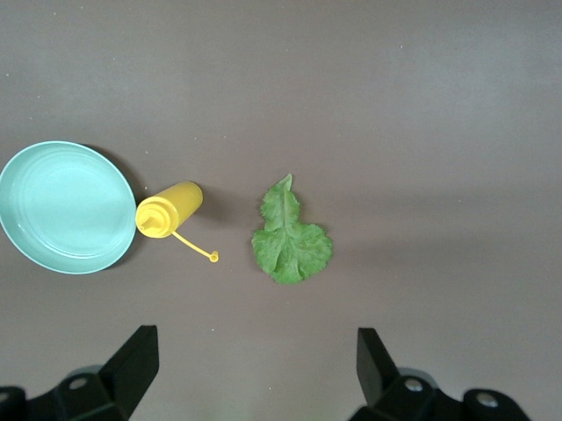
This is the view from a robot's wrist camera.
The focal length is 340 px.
The off-center distance of the green leaf from the gripper centerline is 3.0 cm right.
Looking down the gripper's axis, the fingertips are behind the green leaf by 35.5 cm.
